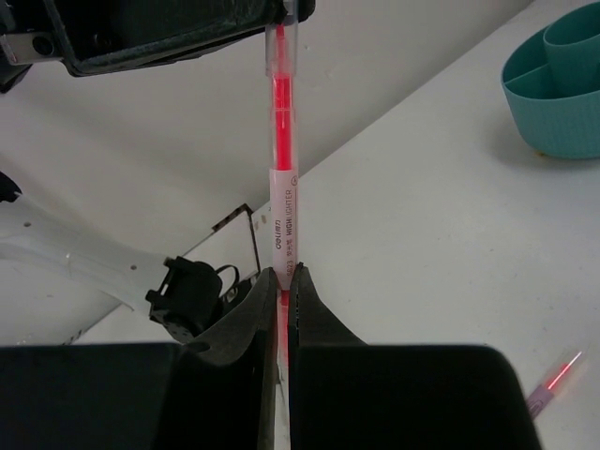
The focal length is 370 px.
- So how far away from us is the surface at (x=72, y=412) in this picture?
- 1.2 inches
- Find the depth of the surface at (x=326, y=171).
- 26.5 inches
- Is the surface at (x=383, y=184) at less than 40 inches from the camera? Reply YES or NO.
- YES
- how far is it the surface at (x=383, y=184) to the surface at (x=326, y=171)
- 5.9 inches
